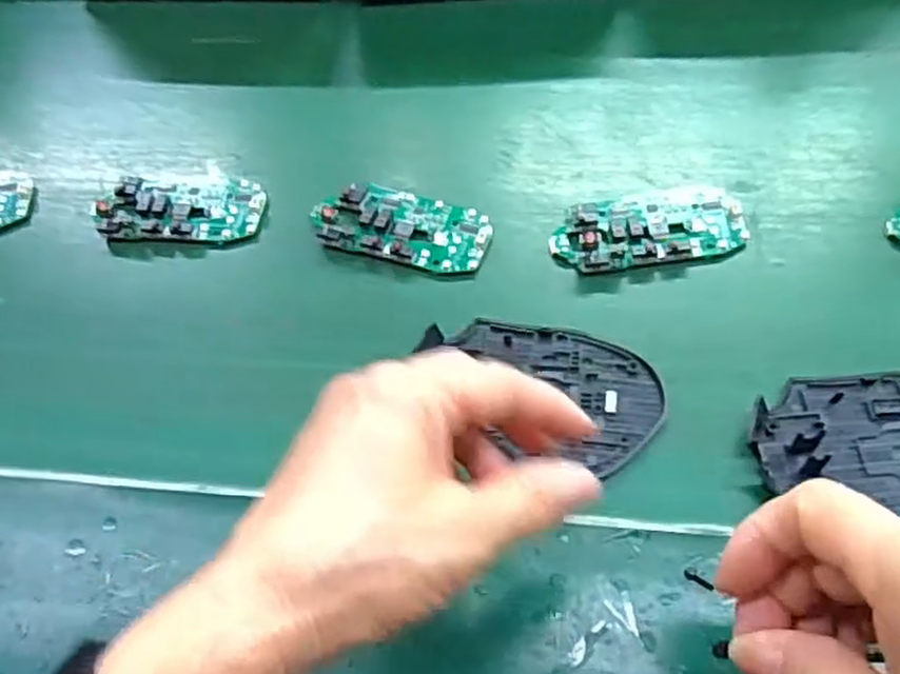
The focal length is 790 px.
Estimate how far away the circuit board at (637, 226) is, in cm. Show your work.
Edge pixels: (548, 244), (745, 218)
Physical span ≈ 10.3 cm
Span in the image = √((745 - 548)² + (244 - 218)²) = 199 px
Depth = focal length · physical span / span in the image = 790 · 10.3 / 199 = 40.9 cm
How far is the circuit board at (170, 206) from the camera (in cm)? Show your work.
Edge pixels: (92, 210), (267, 210)
Physical span ≈ 9.7 cm
Span in the image = 267 - 92 = 175 px
Depth = focal length · physical span / span in the image = 790 · 9.7 / 175 = 43.8 cm
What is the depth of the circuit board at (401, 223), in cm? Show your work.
Edge pixels: (314, 206), (488, 250)
Physical span ≈ 9.6 cm
Span in the image = √((488 - 314)² + (250 - 206)²) = 179 px
Depth = focal length · physical span / span in the image = 790 · 9.6 / 179 = 42.4 cm
